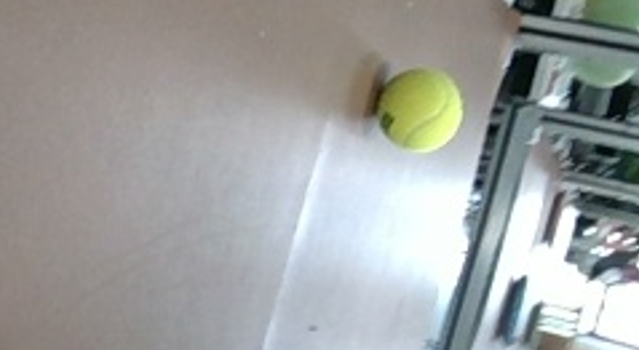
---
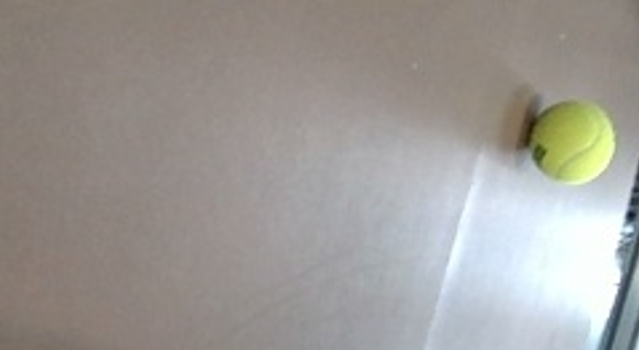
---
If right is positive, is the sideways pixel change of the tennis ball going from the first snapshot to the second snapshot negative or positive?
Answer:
Positive
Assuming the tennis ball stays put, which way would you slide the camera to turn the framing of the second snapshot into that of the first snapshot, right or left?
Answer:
Right
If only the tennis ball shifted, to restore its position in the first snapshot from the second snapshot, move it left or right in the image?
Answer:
Left
